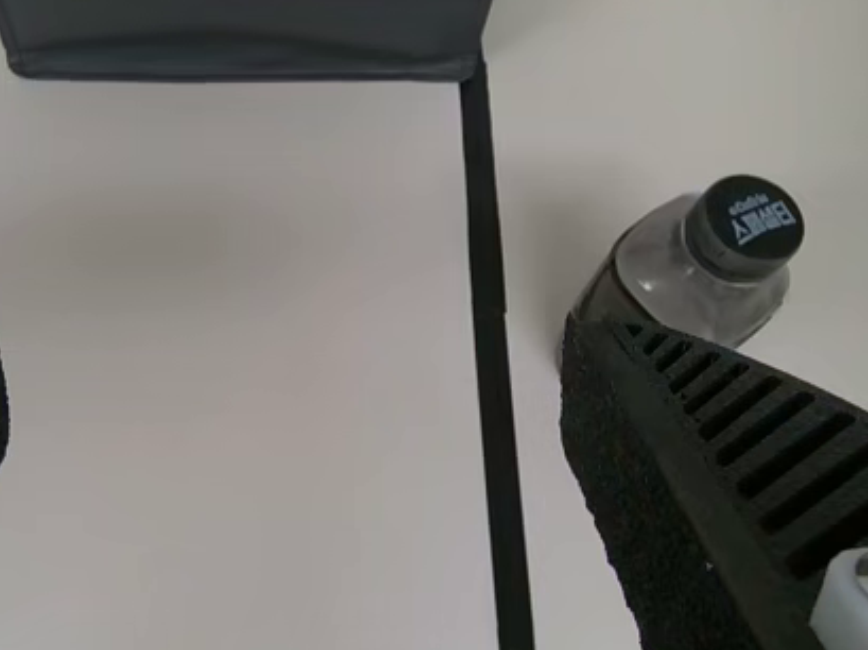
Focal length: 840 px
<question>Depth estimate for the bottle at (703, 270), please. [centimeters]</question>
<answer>The bottle at (703, 270) sits about 31.8 centimeters away.</answer>
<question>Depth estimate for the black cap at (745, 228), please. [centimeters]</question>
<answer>The black cap at (745, 228) sits about 31.0 centimeters away.</answer>
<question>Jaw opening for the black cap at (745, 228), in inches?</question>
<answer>The black cap at (745, 228): about 1.5 inches.</answer>
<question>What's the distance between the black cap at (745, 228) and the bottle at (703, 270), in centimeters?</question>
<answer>Somewhere around 2.2 centimeters.</answer>
